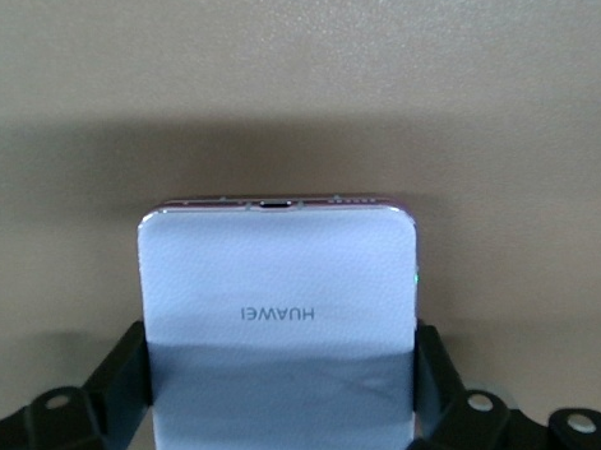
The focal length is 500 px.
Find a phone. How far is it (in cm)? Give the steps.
Location: (281, 298)
Edges: (146, 325), (415, 325)
Apparent size = 415 − 146 = 269 px
Physical size ≈ 7.0 cm
Distance = focal length × physical size ÷ apparent size = 500 × 7.0 ÷ 269 = 13.0 cm
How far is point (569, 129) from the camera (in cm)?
14.1
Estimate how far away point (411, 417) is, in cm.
13.3
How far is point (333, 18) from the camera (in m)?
0.14
